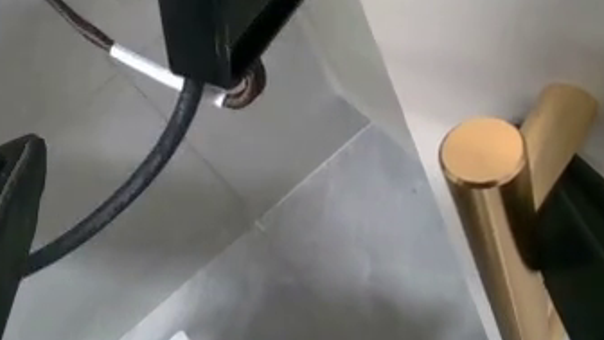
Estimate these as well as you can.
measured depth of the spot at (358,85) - 812 millimetres.
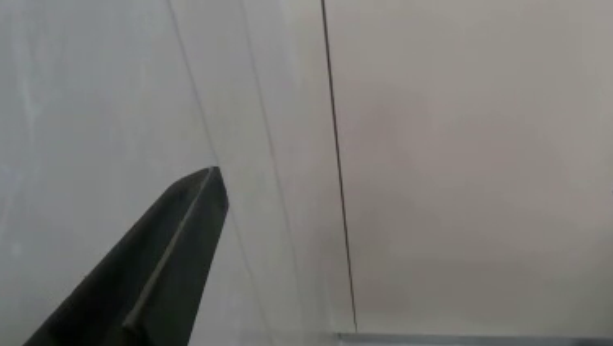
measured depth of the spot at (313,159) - 493 millimetres.
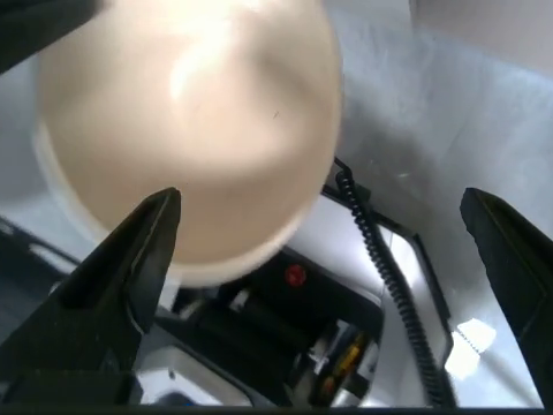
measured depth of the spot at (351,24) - 615 millimetres.
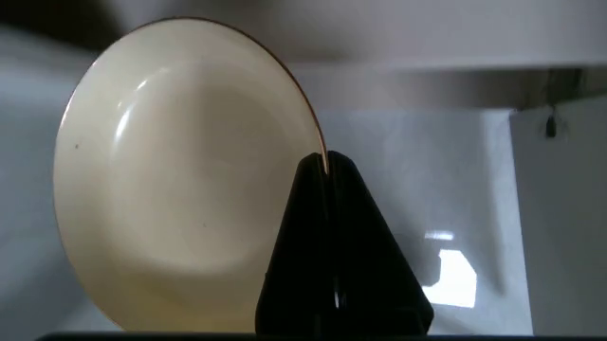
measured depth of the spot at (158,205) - 201 millimetres.
